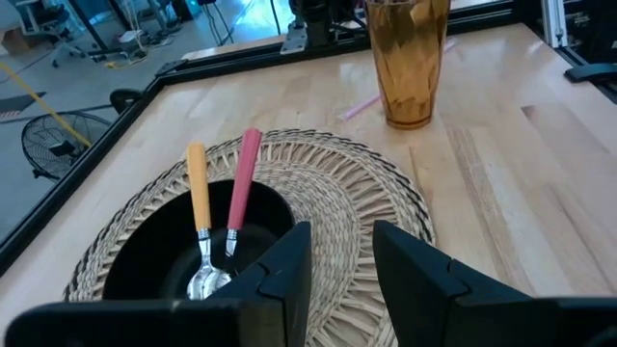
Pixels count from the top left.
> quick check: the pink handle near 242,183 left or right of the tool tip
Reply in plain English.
Should be left.
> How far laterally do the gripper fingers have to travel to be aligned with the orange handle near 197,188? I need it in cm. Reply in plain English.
Estimate: 11.8cm to the left.
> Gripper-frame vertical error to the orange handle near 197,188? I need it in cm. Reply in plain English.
Shift 5.5cm down.
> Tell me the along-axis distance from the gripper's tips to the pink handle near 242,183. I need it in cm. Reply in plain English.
Estimated 17.0cm.
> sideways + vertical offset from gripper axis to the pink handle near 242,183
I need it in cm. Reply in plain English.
Shift 7.3cm to the left and 4.8cm down.
